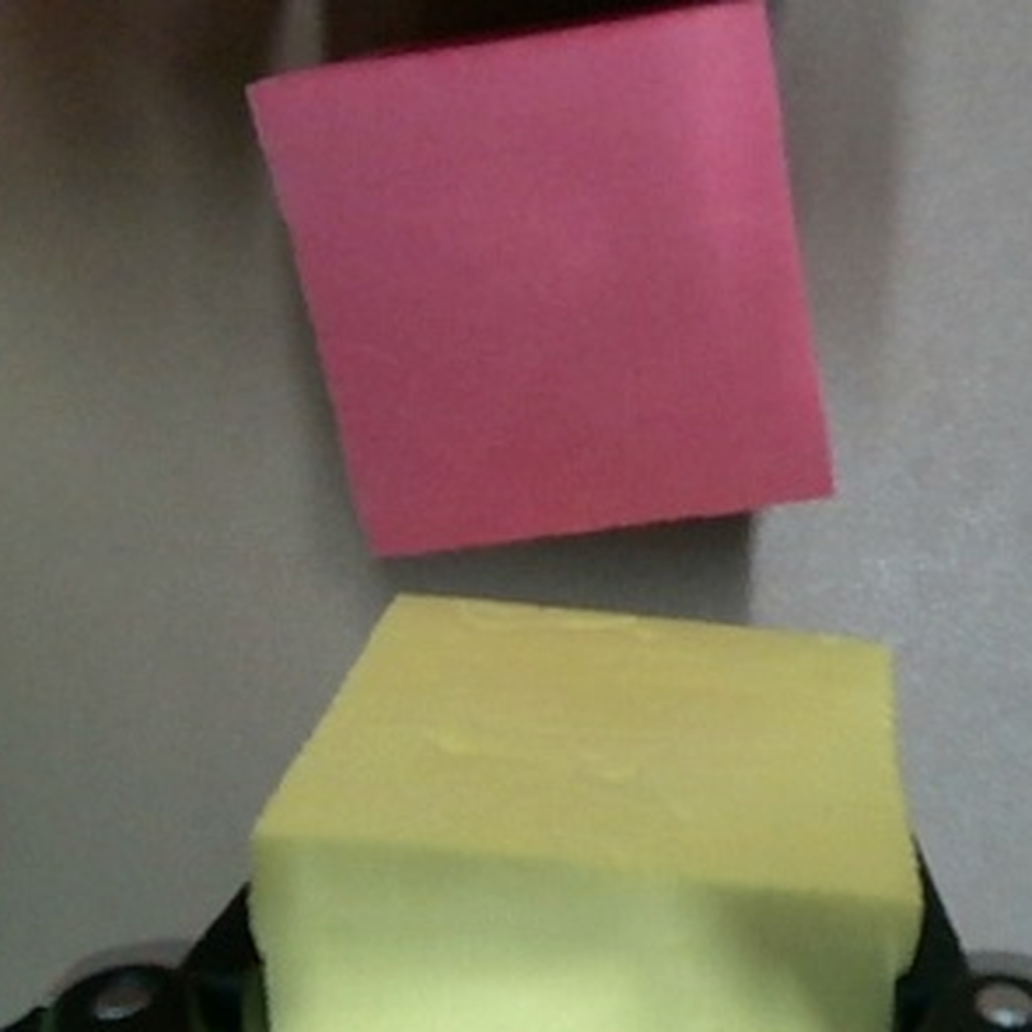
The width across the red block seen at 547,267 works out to six centimetres.
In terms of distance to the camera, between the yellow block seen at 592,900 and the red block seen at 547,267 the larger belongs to the red block.
